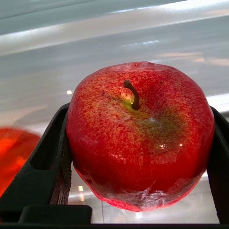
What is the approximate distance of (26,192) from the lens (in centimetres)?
6.8

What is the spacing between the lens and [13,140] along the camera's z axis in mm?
139

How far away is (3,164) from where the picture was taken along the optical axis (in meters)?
0.134

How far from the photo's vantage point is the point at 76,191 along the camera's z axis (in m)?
0.237

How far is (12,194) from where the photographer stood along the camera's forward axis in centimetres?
6.7

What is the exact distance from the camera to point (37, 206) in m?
0.061

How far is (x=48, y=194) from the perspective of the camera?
0.067 metres

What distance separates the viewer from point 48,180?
7.1 cm
